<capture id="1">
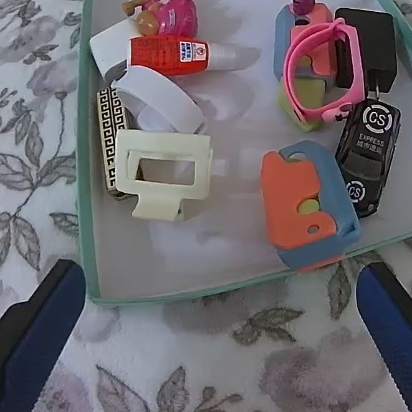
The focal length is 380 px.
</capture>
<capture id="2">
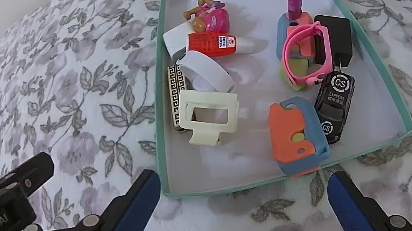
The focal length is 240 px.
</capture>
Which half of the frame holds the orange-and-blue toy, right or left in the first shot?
right
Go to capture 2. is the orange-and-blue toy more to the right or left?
right
